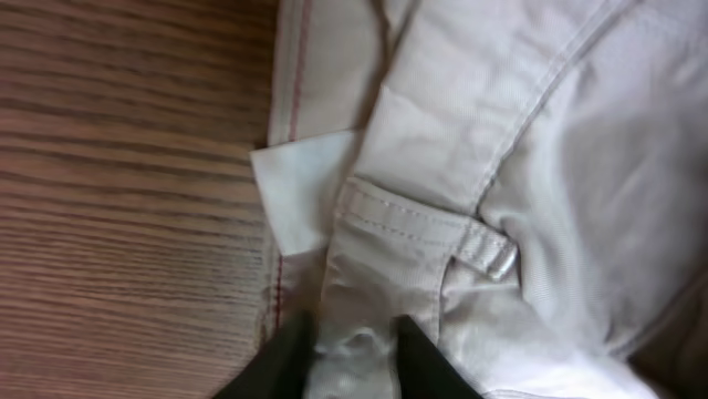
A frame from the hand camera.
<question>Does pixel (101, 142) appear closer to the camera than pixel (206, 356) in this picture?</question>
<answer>Yes</answer>
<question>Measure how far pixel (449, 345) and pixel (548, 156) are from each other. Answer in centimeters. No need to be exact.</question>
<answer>7 cm</answer>
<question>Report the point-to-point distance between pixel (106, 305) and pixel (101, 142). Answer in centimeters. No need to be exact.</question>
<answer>7 cm</answer>
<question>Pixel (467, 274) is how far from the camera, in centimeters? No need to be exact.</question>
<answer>12 cm</answer>
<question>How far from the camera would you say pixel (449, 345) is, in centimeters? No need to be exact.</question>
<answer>13 cm</answer>
